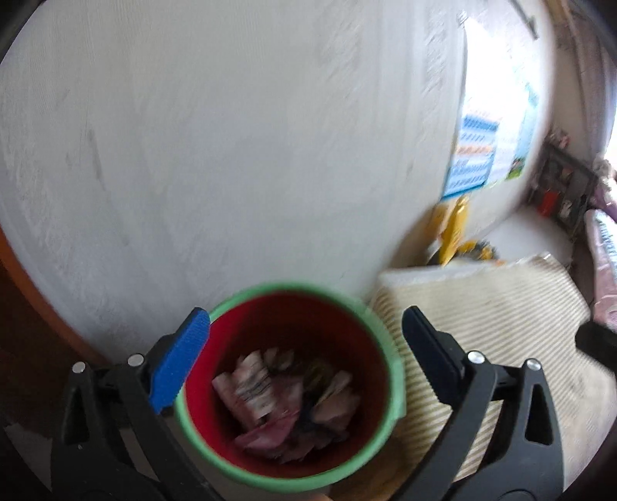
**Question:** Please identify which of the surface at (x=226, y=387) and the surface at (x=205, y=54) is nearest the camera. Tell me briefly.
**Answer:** The surface at (x=205, y=54) is closer.

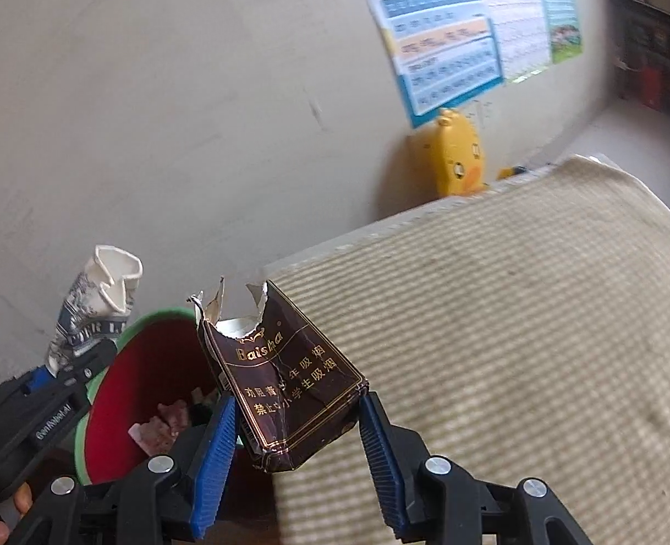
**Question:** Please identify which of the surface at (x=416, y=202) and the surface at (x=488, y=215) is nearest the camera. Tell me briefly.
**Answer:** The surface at (x=488, y=215) is closer.

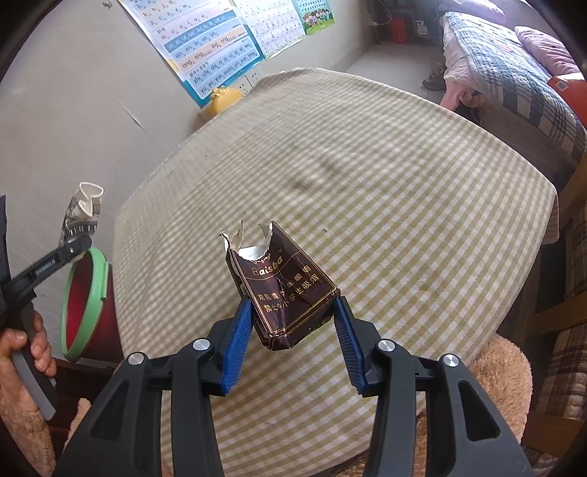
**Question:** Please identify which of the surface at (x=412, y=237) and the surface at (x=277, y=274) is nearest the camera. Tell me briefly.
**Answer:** The surface at (x=277, y=274) is closer.

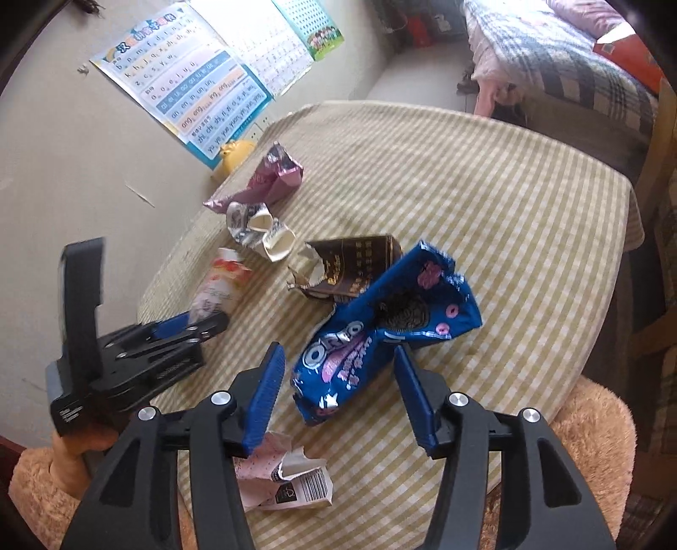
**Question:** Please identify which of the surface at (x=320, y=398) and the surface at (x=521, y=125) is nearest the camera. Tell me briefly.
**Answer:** The surface at (x=320, y=398) is closer.

